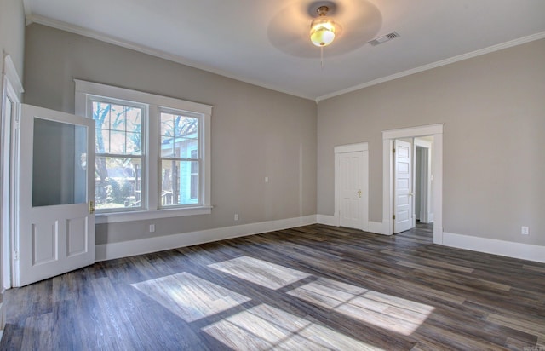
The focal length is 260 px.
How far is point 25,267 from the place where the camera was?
9.77ft

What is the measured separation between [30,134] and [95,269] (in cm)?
185

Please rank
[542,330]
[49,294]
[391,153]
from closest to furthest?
[542,330] → [49,294] → [391,153]

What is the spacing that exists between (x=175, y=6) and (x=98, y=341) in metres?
3.54

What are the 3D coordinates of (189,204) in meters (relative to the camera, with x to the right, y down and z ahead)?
(-1.53, 0.53, 4.84)

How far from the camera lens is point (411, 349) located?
1935 millimetres

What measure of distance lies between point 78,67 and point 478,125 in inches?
247

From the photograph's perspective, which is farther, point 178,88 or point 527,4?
point 178,88

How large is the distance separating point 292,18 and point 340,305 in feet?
11.3

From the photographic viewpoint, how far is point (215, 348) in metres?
1.95

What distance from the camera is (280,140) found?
6215 mm

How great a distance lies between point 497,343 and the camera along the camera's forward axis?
79.0 inches

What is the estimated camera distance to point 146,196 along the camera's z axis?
4305mm

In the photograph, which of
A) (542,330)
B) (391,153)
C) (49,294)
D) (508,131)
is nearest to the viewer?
(542,330)

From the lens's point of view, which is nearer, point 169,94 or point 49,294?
point 49,294

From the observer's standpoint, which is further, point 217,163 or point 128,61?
point 217,163

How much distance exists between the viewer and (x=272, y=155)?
605cm

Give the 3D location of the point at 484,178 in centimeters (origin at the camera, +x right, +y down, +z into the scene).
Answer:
(349, 5, 433)

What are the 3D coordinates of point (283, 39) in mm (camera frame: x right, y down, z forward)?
(159, -2029, 3924)

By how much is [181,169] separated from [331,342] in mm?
3713

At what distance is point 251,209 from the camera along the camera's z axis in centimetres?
566

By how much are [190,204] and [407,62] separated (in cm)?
473

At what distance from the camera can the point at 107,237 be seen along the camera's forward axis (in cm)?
391
